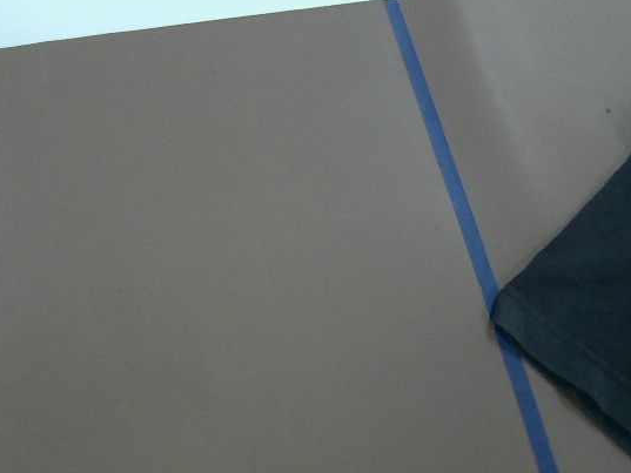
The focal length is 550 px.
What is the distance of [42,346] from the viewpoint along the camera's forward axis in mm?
289

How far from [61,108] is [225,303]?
0.530 ft

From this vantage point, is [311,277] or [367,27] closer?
[311,277]

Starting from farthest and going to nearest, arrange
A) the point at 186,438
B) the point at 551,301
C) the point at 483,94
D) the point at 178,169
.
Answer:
1. the point at 483,94
2. the point at 178,169
3. the point at 551,301
4. the point at 186,438

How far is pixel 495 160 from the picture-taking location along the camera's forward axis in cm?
34.0

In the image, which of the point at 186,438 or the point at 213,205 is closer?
the point at 186,438

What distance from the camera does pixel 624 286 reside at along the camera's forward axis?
312 mm

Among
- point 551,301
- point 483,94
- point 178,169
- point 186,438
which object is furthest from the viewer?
point 483,94

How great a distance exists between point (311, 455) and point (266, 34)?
0.264 metres

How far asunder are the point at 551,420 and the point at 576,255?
0.097 metres

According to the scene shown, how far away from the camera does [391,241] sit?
1.043 feet

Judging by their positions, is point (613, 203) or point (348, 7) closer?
point (613, 203)

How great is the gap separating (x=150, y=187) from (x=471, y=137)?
0.200m

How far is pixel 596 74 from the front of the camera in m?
0.367

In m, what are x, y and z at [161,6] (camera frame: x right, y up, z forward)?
(-0.110, 0.165, 0.394)

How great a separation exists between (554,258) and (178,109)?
245 mm

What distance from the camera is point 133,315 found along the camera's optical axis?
0.297 metres

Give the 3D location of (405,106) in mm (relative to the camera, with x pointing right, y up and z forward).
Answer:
(58, 84, 351)

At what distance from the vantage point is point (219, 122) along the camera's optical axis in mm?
341

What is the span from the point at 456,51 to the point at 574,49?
8.4cm

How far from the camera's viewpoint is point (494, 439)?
28.1 cm

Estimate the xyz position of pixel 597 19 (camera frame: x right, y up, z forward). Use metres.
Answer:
(0.202, 0.156, 0.385)

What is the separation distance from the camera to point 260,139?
1.110 feet
